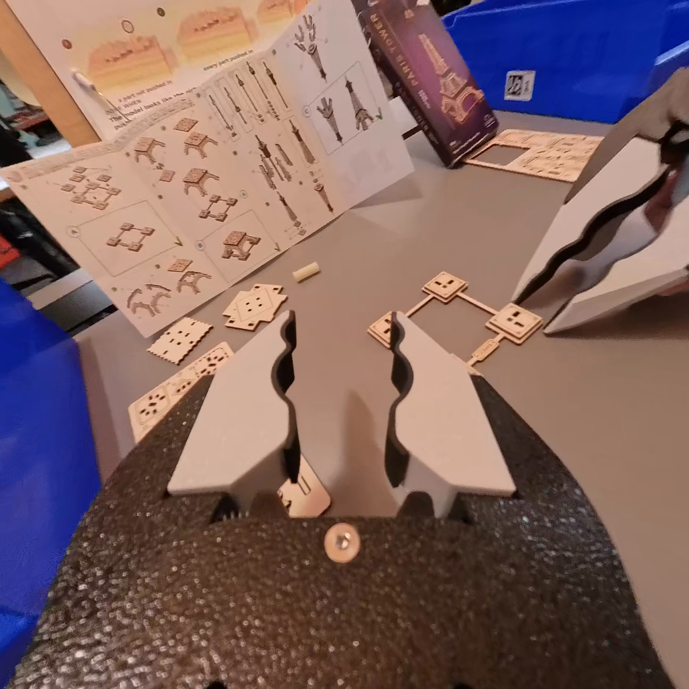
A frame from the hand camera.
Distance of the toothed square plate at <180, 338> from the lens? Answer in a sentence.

Measured from the camera, the toothed square plate at <180, 338> is 10.7 inches away.

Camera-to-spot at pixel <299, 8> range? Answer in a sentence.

Seen from the camera, the spot at pixel <299, 8> lies at a depth of 11.8 inches.

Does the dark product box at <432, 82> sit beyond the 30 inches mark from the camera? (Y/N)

N

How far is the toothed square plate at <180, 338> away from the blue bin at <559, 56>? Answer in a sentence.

A straight line from the toothed square plate at <180, 338> to the blue bin at <559, 56> would be 20.3 inches long.

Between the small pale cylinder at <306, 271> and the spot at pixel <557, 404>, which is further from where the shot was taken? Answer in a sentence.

Between the spot at pixel <557, 404> and the small pale cylinder at <306, 271>, the more distant from the lens is the small pale cylinder at <306, 271>.

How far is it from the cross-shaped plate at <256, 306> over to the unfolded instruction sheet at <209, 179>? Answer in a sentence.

In the real scene, the cross-shaped plate at <256, 306> and the unfolded instruction sheet at <209, 179> are separated by 5.5 inches, point to point.

